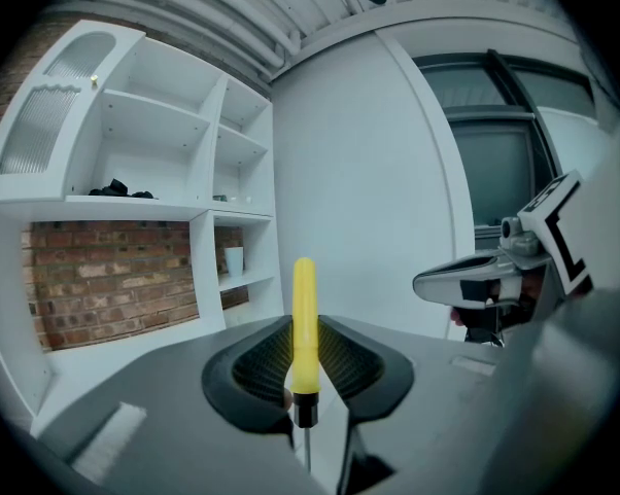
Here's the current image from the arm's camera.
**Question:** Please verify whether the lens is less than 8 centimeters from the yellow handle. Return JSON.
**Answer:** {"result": false}

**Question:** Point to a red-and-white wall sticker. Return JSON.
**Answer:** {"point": null}

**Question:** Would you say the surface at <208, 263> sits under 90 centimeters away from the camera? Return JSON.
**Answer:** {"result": true}

